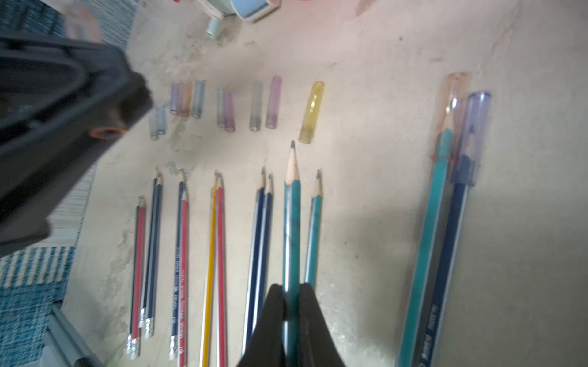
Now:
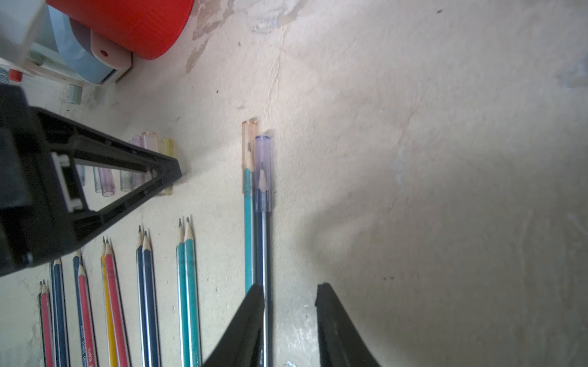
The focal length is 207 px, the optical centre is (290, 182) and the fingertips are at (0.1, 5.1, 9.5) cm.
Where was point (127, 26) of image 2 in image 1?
out of view
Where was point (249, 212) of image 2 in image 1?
[439, 181]
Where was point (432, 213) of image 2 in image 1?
out of view
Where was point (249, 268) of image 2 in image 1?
[428, 246]
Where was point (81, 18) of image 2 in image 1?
out of view
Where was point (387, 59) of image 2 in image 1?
out of view
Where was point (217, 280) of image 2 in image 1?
[360, 246]
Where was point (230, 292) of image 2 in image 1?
[378, 266]
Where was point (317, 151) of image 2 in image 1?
[574, 126]
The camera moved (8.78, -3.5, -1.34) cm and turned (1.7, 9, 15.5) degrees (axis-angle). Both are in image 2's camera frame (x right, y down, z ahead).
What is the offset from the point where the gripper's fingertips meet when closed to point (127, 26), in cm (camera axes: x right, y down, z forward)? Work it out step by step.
In image 1: out of view, so can't triangulate
Estimated depth ≈ 18.4 cm
Right of the camera ≈ -14.5 cm
Down from the camera ≈ -13.0 cm
From the fingertips = (right, down, depth) − fingertips = (-14.5, -13.0, 18.4) − (0.1, 5.1, 9.5) = (-14.6, -18.1, 8.9) cm
If I closed now, would that point be between the fingertips? no
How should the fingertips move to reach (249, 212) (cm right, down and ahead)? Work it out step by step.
In image 1: (439, 181)
Lens distortion: small
Corrected for the turn = (439, 181) rotated by (-1.7, -9, -15.5) degrees = (390, 155)
Disparity in x = 390 − 249 = 141 px
Pixels from centre = 390 − 290 = 100 px
Depth = (focal length × move right − pixels from centre × move ahead) / disparity = (207 × 8.78 − 100 × (-1.34)) / 141 = (1817.46 − (-134)) / 141 = 1951.46 / 141 = 13.8 cm
Right of the camera = (x − centre x) × depth / focal length = (249 − 290) × 13.8 / 207 = -2.7 cm
Down from the camera = (y − centre y) × depth / focal length = (212 − 182) × 13.8 / 207 = 2.0 cm
From the fingertips = (right, down, depth) − fingertips = (-2.7, 2.0, 13.8) − (0.1, 5.1, 9.5) = (-2.8, -3.1, 4.3) cm
If I closed now, would that point be between the fingertips? no
